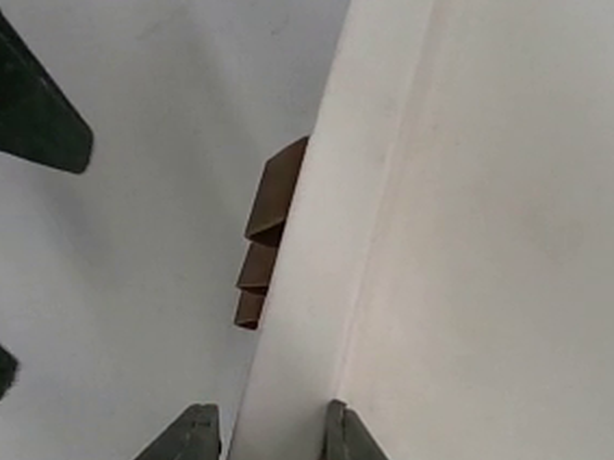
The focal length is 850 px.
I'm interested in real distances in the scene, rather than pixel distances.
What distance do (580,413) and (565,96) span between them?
0.07m

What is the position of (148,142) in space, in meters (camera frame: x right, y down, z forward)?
(-0.075, -0.040, 0.408)

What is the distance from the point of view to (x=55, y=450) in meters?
0.37

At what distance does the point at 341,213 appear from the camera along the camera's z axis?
6.15 inches

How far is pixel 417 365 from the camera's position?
176mm

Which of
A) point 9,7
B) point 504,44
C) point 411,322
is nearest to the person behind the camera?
point 411,322

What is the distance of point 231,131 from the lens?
41.2 centimetres

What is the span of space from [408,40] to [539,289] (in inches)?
2.46

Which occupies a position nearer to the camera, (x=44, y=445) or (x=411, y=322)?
(x=411, y=322)

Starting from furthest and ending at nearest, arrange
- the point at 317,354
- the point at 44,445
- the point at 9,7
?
the point at 9,7 → the point at 44,445 → the point at 317,354

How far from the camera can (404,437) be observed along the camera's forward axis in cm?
16.9

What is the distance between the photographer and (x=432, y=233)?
0.612 ft

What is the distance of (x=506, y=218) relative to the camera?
0.630 ft

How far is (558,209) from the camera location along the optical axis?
0.643ft

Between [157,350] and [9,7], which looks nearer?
[157,350]

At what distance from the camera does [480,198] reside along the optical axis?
0.19 metres

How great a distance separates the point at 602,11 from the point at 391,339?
0.330 ft

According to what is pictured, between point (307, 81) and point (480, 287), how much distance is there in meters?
0.25

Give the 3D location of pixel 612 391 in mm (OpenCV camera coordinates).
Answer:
(68, 36, 187)

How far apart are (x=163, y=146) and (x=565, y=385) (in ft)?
0.87

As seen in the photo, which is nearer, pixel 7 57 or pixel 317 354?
pixel 317 354

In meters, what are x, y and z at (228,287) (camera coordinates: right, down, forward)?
(-0.036, 0.027, 0.394)

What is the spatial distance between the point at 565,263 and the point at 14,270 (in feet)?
0.90
